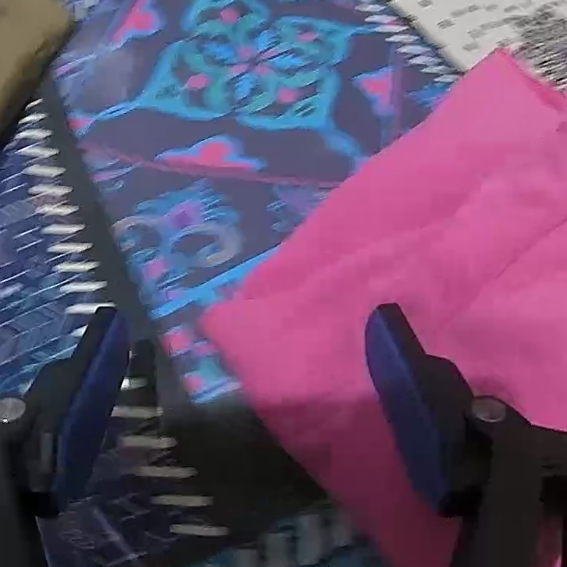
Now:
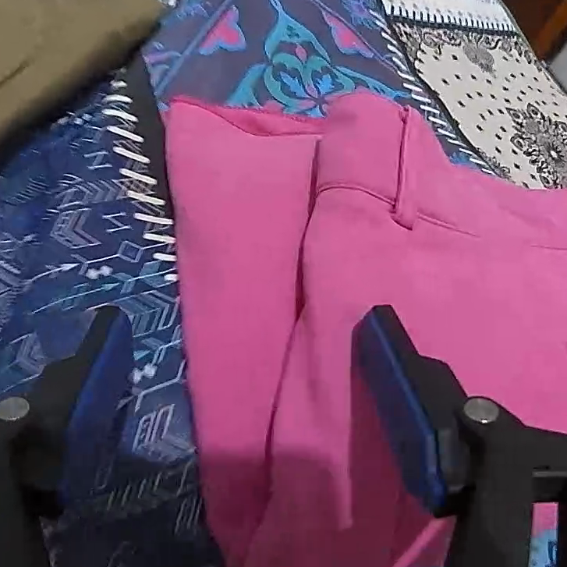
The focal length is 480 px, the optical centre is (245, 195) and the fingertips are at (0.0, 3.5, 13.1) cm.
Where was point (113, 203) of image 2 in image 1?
[25, 221]
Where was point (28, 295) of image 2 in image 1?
out of view
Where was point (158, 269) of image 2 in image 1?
[56, 281]
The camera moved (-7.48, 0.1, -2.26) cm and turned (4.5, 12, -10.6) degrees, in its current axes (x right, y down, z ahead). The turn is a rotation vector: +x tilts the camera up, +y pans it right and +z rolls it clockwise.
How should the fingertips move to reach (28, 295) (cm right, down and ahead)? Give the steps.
Match in image 1: out of view, so can't triangulate
Depth ≈ 15.1 cm
Right of the camera ≈ -7.5 cm
Down from the camera ≈ 3.4 cm
Offset = (right, down, depth) - fingertips = (-7.5, 3.4, 15.1) - (0.0, 3.5, 13.1) = (-7.5, -0.1, 2.0) cm
If I closed now, would that point be between the fingertips? no
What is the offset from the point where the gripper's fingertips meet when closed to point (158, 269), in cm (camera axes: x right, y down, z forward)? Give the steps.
Match in image 1: (56, 281)
Lens distortion: significant, but it mostly cancels in the depth
With the camera's turn undone = (56, 281) rotated by (-4.5, -12, 10.6) degrees = (-95, 282)
Shift in x = -95 - 158 = -253 px
Pixels from centre = -95 - 245 = -340 px
Depth = (focal length * move right - pixels from centre * move ahead) / shift = (480 * (-7.48) - (-340) * (-2.26)) / (-253) = (-3590.4 - 768.4) / (-253) = -4358.8 / (-253) = 17.2 cm
Right of the camera = (x - centre x) * depth / focal length = (158 - 245) * 17.2 / 480 = -3.1 cm
Down from the camera = (y - centre y) * depth / focal length = (269 - 195) * 17.2 / 480 = 2.7 cm
Offset = (right, down, depth) - fingertips = (-3.1, 2.7, 17.2) - (0.0, 3.5, 13.1) = (-3.1, -0.8, 4.1) cm
If I closed now, would that point be between the fingertips? no
